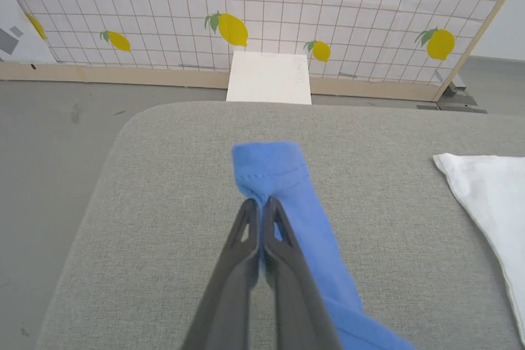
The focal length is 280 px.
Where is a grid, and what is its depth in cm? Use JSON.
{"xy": [369, 27], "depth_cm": 74.0}
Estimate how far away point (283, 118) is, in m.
0.371
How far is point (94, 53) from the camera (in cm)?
85.0
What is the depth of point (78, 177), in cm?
76.6
